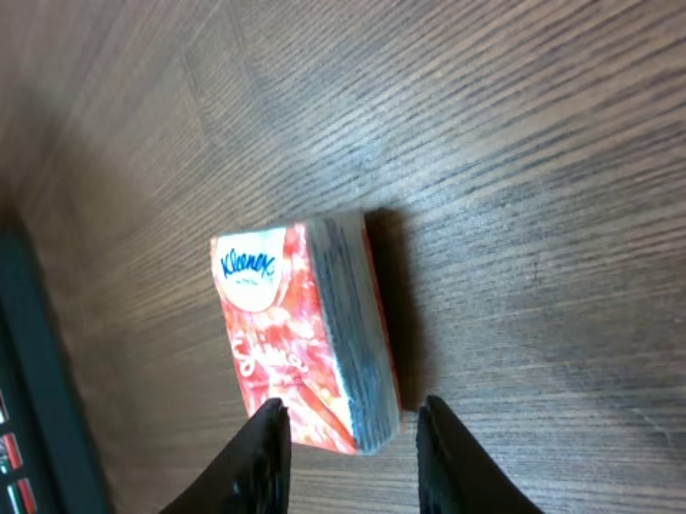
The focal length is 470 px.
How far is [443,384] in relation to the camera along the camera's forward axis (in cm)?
14.2

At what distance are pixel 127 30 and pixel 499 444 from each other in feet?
0.79

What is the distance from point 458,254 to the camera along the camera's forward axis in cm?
13.0

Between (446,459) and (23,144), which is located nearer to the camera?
(446,459)

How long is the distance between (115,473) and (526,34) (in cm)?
40.1

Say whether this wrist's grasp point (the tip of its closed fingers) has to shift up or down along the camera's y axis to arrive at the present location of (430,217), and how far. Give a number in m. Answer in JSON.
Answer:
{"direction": "up", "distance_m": 0.045}

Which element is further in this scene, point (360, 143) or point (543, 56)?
point (360, 143)

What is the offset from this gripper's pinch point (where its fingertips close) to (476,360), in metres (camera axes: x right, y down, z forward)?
(0.037, -0.004, 0.037)

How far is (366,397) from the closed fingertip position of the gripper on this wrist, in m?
0.04

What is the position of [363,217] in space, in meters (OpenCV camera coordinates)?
(0.007, -0.013, 0.150)

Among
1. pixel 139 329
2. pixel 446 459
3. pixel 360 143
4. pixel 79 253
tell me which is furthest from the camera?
pixel 79 253

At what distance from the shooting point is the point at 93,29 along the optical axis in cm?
24.9

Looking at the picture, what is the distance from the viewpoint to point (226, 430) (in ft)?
0.77

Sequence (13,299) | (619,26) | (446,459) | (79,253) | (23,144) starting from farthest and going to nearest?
(13,299) → (23,144) → (79,253) → (619,26) → (446,459)

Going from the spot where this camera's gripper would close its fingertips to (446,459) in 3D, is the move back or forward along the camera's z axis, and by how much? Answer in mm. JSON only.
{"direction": "back", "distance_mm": 27}

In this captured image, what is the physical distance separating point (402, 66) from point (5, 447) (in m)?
0.40

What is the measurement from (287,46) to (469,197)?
3.31 inches

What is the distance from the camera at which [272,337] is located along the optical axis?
14.5 centimetres

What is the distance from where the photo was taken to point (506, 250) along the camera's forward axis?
0.12 metres

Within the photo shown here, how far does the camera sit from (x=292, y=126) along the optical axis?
0.540 ft

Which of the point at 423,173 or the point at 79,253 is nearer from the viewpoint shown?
the point at 423,173

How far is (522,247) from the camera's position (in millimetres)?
117

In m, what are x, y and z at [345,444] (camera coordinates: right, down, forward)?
(0.001, 0.055, 0.134)

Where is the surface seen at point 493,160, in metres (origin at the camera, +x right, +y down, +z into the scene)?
(0.039, -0.025, 0.118)

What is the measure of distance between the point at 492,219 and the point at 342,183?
2.07 inches

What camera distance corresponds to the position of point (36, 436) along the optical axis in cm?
36.6

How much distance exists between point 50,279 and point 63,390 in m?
0.10
